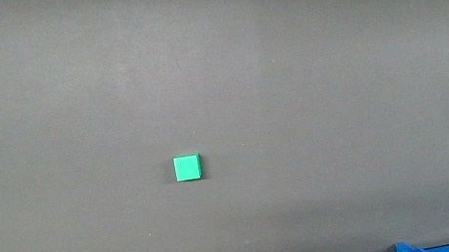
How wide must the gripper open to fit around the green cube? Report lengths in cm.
About 3.8 centimeters.
